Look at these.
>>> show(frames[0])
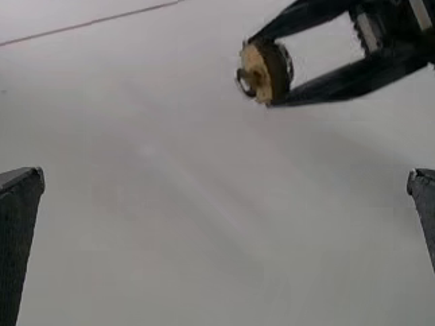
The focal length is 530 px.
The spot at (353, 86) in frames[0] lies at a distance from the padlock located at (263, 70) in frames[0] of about 0.044 m.
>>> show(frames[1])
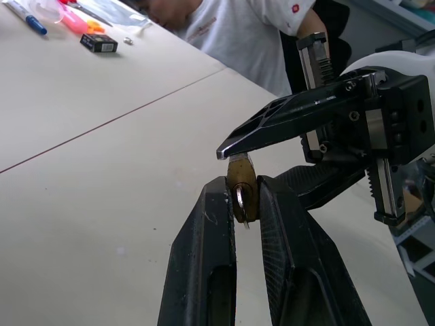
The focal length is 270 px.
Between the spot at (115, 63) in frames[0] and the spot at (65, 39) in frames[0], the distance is 0.031 m.
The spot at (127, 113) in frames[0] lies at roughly 0.277 m from the camera.
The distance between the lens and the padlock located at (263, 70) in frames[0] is 0.222 m.
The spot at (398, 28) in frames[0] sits 0.252 m from the camera.
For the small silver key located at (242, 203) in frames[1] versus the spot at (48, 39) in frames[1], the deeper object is the spot at (48, 39) in frames[1].
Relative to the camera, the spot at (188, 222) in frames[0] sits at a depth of 0.241 m.
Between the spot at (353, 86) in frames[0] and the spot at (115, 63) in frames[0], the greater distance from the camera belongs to the spot at (115, 63) in frames[0].
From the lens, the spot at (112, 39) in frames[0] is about 0.318 m away.
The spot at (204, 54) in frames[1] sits 0.646 m from the camera.
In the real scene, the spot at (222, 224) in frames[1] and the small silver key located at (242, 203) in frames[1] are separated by 0.025 m, point to point.
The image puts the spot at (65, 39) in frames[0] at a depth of 0.297 m.
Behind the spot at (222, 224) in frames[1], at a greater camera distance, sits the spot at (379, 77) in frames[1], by 0.057 m.
